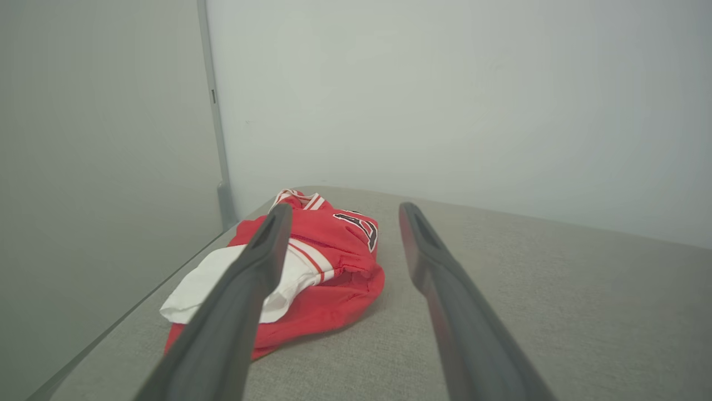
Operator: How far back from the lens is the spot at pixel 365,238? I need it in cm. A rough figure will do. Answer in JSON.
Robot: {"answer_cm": 29}
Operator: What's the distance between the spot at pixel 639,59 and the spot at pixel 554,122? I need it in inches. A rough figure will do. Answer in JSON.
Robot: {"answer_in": 7}
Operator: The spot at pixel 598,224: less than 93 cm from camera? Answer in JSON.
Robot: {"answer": true}
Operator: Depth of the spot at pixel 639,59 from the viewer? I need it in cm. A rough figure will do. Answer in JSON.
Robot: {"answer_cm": 49}
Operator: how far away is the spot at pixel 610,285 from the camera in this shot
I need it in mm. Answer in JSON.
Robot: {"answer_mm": 309}
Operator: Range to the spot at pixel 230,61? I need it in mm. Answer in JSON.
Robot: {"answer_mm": 722}
